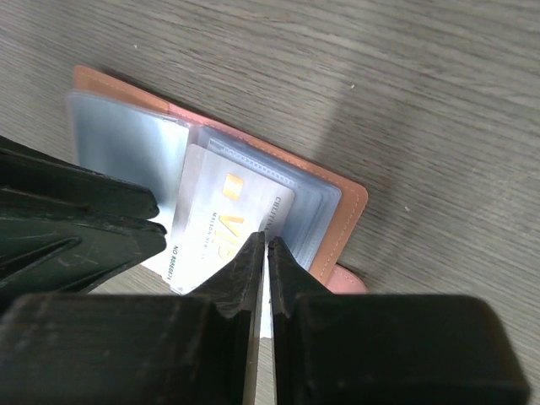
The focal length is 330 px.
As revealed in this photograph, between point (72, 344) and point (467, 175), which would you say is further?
point (467, 175)

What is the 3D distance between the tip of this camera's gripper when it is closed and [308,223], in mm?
21

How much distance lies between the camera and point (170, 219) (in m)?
0.175

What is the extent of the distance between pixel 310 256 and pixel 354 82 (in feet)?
0.254

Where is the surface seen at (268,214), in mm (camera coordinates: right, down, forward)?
(-1, 6, 147)

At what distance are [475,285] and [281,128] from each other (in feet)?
0.340

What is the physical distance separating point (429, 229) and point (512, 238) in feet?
0.093

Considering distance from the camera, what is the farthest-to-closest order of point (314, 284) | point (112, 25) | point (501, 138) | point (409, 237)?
point (112, 25) > point (409, 237) > point (501, 138) > point (314, 284)

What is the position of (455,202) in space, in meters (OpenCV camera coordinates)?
(0.070, 0.000, 0.126)

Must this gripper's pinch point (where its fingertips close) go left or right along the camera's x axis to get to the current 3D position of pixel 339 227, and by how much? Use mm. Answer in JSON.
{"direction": "right", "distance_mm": 33}

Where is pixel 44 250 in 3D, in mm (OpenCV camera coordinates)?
(-87, 18, 125)

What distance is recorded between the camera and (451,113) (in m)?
0.116

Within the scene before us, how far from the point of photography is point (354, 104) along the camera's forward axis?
0.128m

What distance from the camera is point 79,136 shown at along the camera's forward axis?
17.8 cm

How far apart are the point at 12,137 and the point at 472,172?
27.3cm

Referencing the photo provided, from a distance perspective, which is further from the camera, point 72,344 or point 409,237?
point 409,237

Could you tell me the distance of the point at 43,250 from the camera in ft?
0.409

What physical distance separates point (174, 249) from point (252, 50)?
0.106 meters

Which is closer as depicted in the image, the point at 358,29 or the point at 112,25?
the point at 358,29

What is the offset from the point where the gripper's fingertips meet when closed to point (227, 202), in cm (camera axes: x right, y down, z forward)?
(-1.7, -1.8, 0.4)

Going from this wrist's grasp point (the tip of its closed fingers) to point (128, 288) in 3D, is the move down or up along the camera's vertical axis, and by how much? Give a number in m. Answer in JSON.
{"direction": "down", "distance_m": 0.043}

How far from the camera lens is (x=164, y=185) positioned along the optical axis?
170 mm

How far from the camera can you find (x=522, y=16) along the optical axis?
100 millimetres

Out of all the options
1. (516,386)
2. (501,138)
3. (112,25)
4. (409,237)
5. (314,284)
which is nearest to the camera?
(516,386)

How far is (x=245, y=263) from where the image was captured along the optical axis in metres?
0.106

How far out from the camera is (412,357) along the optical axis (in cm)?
3.1

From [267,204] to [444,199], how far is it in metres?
0.071
